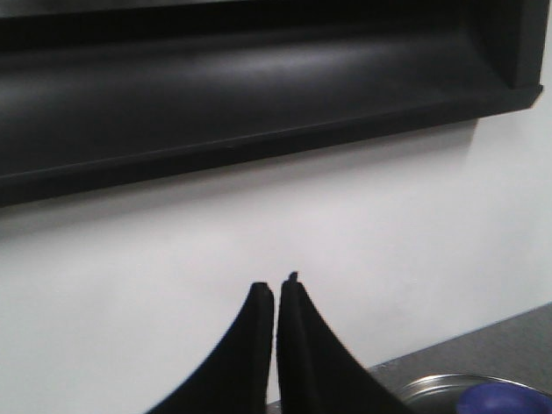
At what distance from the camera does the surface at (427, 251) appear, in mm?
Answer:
535 mm
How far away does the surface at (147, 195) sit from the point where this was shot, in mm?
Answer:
396 mm
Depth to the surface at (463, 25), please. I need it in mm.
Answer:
438 mm
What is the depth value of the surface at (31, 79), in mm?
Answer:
313 mm
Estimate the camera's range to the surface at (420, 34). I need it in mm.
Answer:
424 mm
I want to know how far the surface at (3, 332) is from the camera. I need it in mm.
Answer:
386 mm
